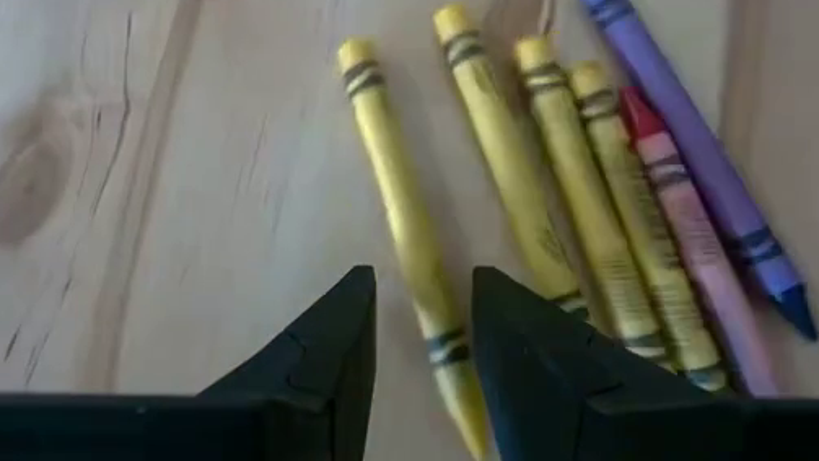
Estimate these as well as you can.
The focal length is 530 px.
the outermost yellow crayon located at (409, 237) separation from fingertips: 12 millimeters
